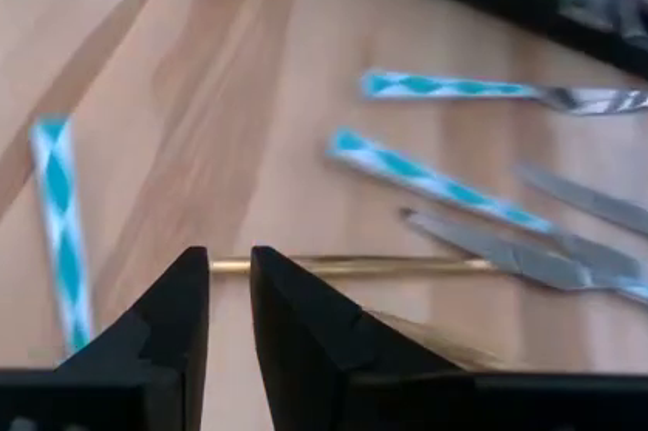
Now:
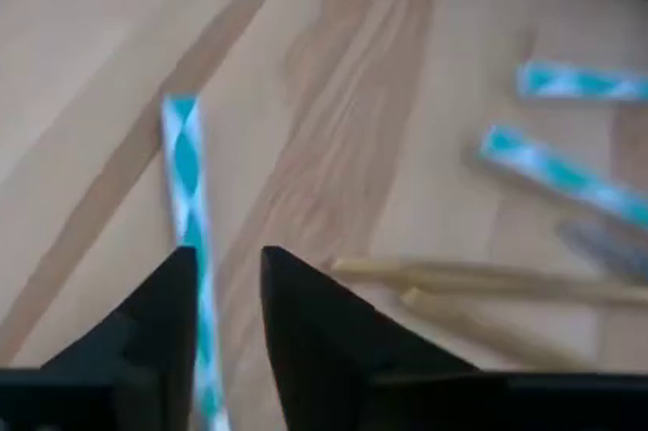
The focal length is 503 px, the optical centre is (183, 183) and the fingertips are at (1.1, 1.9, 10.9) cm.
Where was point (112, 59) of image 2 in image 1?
out of view
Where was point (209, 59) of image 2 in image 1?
[80, 81]
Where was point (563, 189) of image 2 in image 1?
[402, 180]
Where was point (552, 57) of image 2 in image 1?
[389, 65]
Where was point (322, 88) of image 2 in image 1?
[189, 102]
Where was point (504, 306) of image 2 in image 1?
[359, 289]
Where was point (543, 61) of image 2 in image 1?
[382, 68]
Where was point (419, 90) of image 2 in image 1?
[277, 98]
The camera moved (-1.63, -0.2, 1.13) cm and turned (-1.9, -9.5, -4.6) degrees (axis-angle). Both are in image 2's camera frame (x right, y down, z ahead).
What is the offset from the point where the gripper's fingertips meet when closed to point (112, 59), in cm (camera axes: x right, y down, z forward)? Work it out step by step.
In image 1: out of view, so can't triangulate
Estimated depth ≈ 21.9 cm
Right of the camera = (x - centre x) × depth / focal length = (112 - 183) × 21.9 / 503 = -3.1 cm
Down from the camera = (y - centre y) × depth / focal length = (59 - 183) × 21.9 / 503 = -5.4 cm
From the fingertips = (right, down, depth) - fingertips = (-3.1, -5.4, 21.9) - (1.1, 1.9, 10.9) = (-4.2, -7.3, 11.0) cm
If I closed now, would that point be between the fingertips? no
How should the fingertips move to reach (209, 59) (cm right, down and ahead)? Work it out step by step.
In image 1: (80, 81)
Lens distortion: small
With the camera's turn undone = (80, 81) rotated by (1.9, 9.5, 4.6) degrees = (173, 61)
Parallax in x = 173 - 209 = -36 px
Pixels from centre = 173 - 183 = -10 px
Depth = (focal length × move right - pixels from centre × move ahead) / parallax = (503 × (-1.63) - (-10) × 1.13) / (-36) = (-819.89 - (-11.3)) / (-36) = -808.59 / (-36) = 22.5 cm
Right of the camera = (x - centre x) × depth / focal length = (209 - 183) × 22.5 / 503 = 1.2 cm
Down from the camera = (y - centre y) × depth / focal length = (59 - 183) × 22.5 / 503 = -5.5 cm
From the fingertips = (right, down, depth) - fingertips = (1.2, -5.5, 22.5) - (1.1, 1.9, 10.9) = (0.1, -7.4, 11.6) cm
If I closed now, would that point be between the fingertips? no
